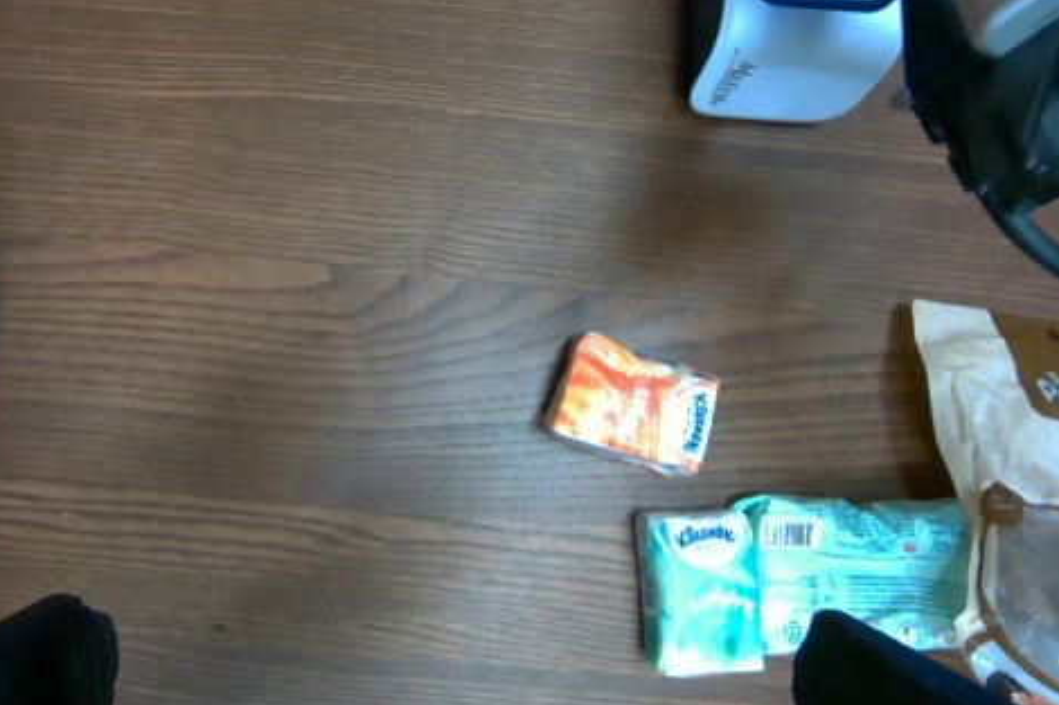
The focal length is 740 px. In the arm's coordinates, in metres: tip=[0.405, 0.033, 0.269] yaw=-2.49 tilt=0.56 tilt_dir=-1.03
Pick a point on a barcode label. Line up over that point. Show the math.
Barcode label: pixel (785, 534)
Spot straight below the gripper: (409, 505)
Error right in the picture: about 0.183 m
Error up in the picture: about -0.012 m
Picture right, in the arm's axes = (cos(yaw), sin(yaw)) = (cos(-2.49), sin(-2.49)) = (-0.795, -0.606)
Picture up, in the arm's axes = (-sin(yaw), cos(yaw)) = (0.606, -0.795)
Move = error right * picture right + error up * picture up = 0.183 * (-0.795, -0.606) + (-0.012) * (0.606, -0.795) = (-0.153, -0.101) m
New position = tip + move = (0.405, 0.033) + (-0.153, -0.101) = (0.252, -0.068) m
Length of the move = sqrt((-0.153)^2 + (-0.101)^2) = 0.183 m
Already lined up (within 0.02 m)? 0.183 >= 0.02, so no
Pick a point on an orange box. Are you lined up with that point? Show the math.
Orange box: pixel (634, 404)
Spot straight below the gripper: (409, 505)
Error right in the picture: about 0.106 m
Error up in the picture: about 0.050 m
Picture right, in the arm's axes = (cos(yaw), sin(yaw)) = (cos(-2.49), sin(-2.49)) = (-0.795, -0.606)
Picture up, in the arm's axes = (-sin(yaw), cos(yaw)) = (0.606, -0.795)
Move = error right * picture right + error up * picture up = 0.106 * (-0.795, -0.606) + 0.050 * (0.606, -0.795) = (-0.054, -0.104) m
New position = tip + move = (0.405, 0.033) + (-0.054, -0.104) = (0.351, -0.071) m
Length of the move = sqrt((-0.054)^2 + (-0.104)^2) = 0.117 m
Lined up (within 0.02 m)? 0.117 >= 0.02, so no
